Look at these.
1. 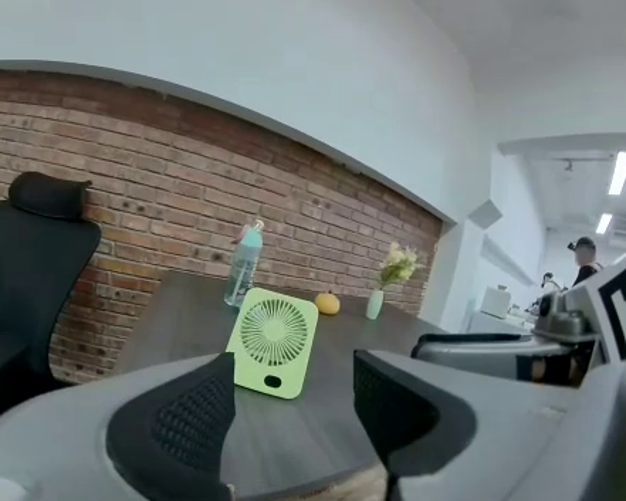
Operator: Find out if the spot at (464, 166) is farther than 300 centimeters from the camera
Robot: No.
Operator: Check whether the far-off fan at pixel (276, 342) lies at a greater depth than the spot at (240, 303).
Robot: No.
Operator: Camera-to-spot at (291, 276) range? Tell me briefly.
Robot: 101.9 centimeters or so.
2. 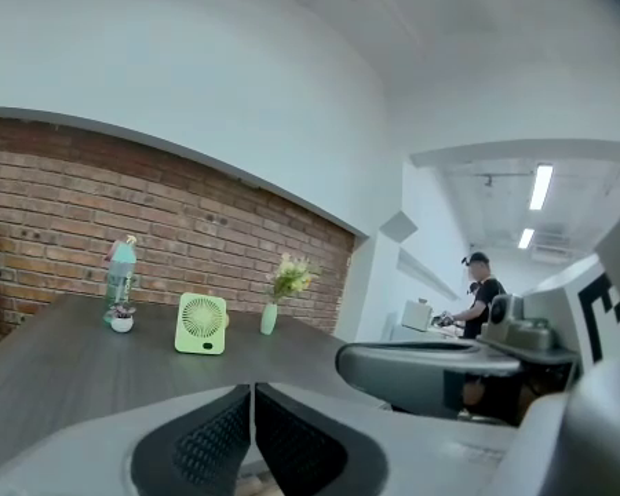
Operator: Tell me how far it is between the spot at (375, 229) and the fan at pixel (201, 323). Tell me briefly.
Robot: Best guess: 142.5 centimeters.
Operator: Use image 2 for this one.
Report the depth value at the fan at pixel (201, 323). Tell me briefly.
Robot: 47.2 centimeters from the camera.
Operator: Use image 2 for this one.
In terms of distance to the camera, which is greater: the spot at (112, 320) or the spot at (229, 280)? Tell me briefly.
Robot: The spot at (229, 280) lies farther out.
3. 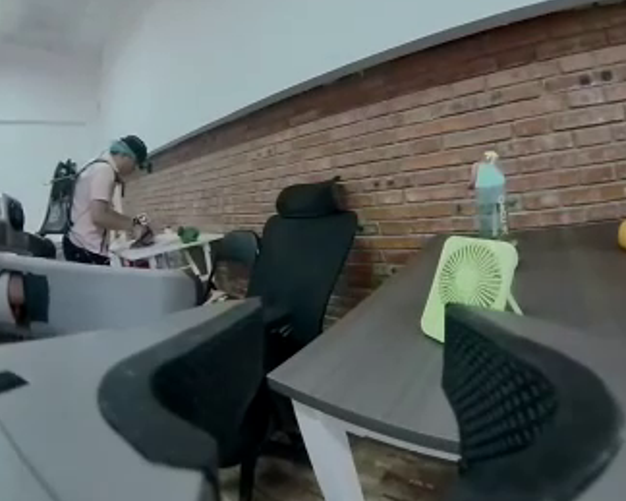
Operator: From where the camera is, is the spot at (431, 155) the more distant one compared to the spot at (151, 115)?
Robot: No.
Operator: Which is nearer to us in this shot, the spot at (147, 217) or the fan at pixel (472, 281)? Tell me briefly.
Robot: The fan at pixel (472, 281), I think.
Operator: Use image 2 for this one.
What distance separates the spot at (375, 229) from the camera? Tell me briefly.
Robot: Somewhere near 161.8 centimeters.
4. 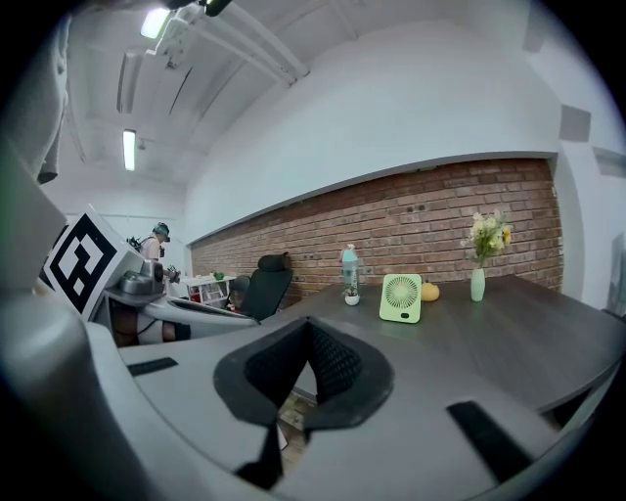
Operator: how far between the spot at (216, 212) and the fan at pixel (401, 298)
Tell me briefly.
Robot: It comes to 226.7 centimeters.
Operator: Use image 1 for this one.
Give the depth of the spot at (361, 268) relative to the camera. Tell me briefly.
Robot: 122.6 centimeters from the camera.
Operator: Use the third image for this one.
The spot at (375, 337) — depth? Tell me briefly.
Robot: 49.7 centimeters or so.
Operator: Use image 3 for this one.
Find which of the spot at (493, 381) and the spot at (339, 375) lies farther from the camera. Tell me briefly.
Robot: The spot at (339, 375) is further away.
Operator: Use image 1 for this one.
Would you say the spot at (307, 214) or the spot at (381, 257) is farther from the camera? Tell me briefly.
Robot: It's the spot at (381, 257).
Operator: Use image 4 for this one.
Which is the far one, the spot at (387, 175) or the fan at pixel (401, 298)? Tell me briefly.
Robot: I think the spot at (387, 175).
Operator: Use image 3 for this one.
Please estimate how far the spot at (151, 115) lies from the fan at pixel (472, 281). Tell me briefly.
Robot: Roughly 250.0 centimeters.
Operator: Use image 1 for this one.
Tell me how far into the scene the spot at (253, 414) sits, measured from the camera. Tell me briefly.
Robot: The spot at (253, 414) sits about 24.7 centimeters away.
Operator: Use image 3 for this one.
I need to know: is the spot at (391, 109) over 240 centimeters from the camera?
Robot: No.
